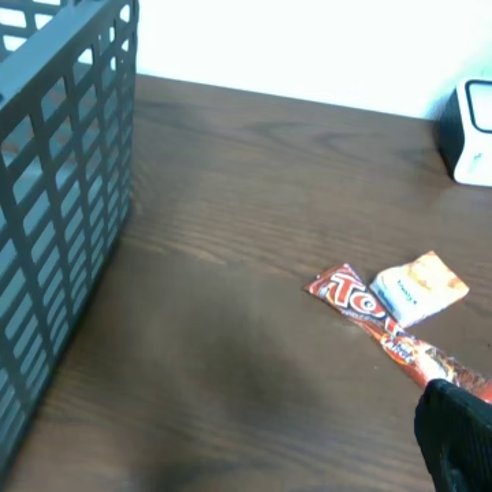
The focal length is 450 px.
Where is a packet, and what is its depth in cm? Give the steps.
Location: (416, 287)
Edges: (407, 264), (432, 313)
Size in the image = √((432 - 407)² + (313 - 264)²) = 55 px
Real size ≈ 4.9 cm
Depth = focal length · real size / size in the image = 450 · 4.9 / 55 = 40.1 cm
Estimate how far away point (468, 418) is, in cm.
7.7
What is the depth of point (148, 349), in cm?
38.9
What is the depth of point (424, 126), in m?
0.63
